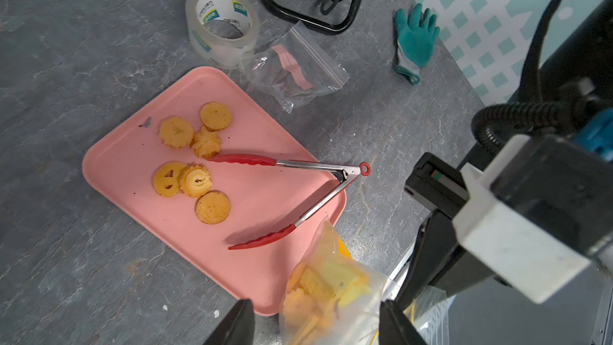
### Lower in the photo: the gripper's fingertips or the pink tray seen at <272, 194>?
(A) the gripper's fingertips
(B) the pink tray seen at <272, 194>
A

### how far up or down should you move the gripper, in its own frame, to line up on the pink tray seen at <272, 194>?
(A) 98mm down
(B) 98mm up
A

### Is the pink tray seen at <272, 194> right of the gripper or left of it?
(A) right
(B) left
B

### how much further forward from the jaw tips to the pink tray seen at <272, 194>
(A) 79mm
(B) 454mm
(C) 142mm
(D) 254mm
D

